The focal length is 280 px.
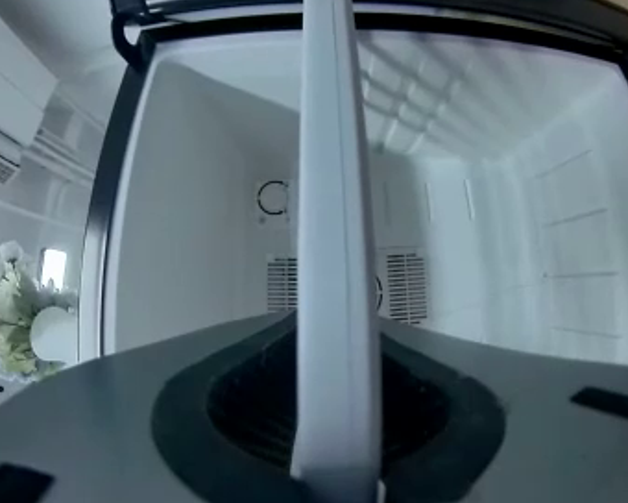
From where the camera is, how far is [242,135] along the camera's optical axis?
0.271 m

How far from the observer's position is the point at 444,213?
0.342 metres

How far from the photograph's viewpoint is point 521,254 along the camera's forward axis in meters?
0.330

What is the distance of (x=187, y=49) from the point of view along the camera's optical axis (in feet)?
0.500

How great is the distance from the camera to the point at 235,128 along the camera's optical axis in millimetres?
256

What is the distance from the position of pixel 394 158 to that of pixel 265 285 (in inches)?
8.64

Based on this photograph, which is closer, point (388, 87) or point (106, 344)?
point (106, 344)

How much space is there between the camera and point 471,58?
0.507ft

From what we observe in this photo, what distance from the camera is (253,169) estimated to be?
1.126ft

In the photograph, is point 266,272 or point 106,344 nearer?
point 106,344

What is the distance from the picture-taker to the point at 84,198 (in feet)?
7.024

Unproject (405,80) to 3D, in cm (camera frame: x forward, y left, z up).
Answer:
(17.9, -7.2, 12.7)

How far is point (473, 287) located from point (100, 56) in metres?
2.380

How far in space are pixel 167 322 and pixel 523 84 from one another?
1.103ft

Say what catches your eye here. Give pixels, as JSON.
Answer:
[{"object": "shelf", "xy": [333, 169]}]

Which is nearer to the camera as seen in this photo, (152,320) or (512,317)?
(152,320)

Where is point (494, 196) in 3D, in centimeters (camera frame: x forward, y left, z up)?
(33.8, -24.6, 6.3)

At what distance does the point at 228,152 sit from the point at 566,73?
13.12 inches
